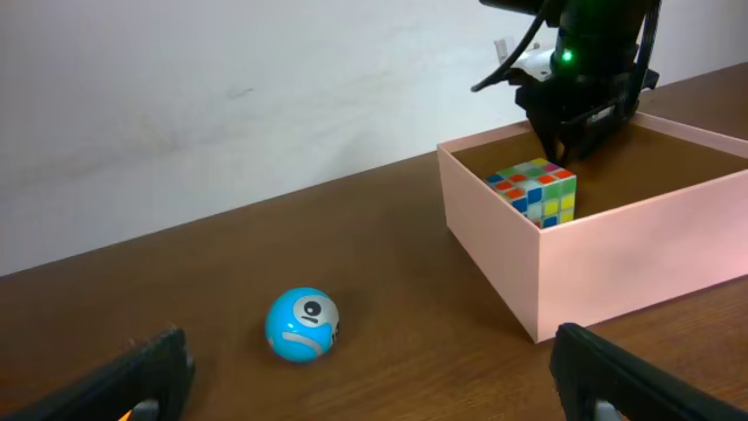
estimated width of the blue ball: 56 millimetres
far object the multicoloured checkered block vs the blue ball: The multicoloured checkered block
